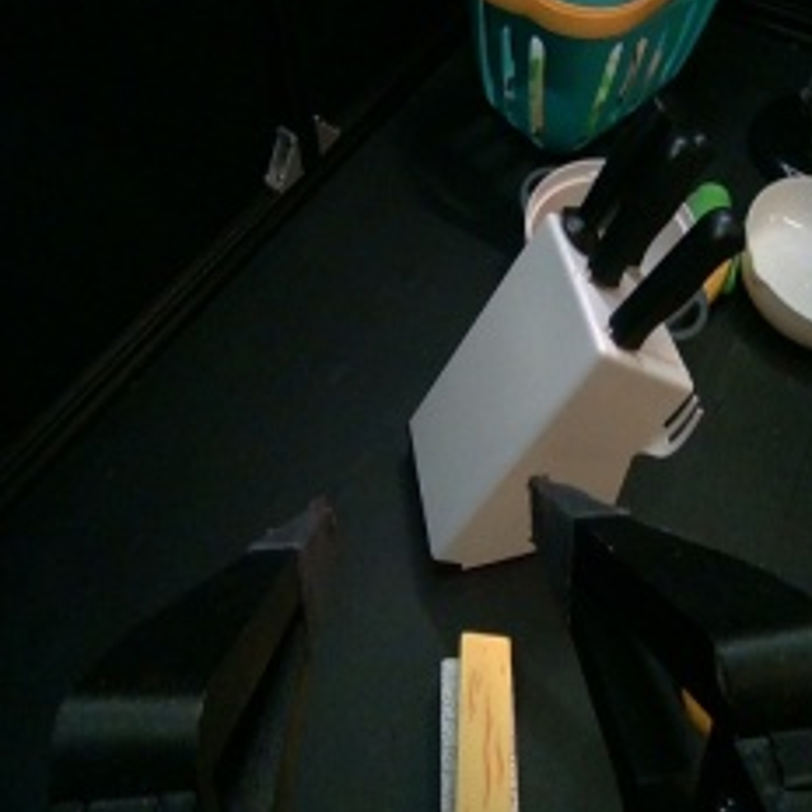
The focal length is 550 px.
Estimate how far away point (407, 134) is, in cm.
45.2
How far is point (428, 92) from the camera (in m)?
0.476
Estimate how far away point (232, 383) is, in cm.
35.4
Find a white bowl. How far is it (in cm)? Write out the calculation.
Position in the image: (806, 239)
Opposite edges: (805, 176), (805, 344)
Size in pixels = 344 - 176 = 168 px
True size ≈ 10.4 cm
Distance = focal length × true size / size in pixels = 550 × 10.4 / 168 = 34.0 cm
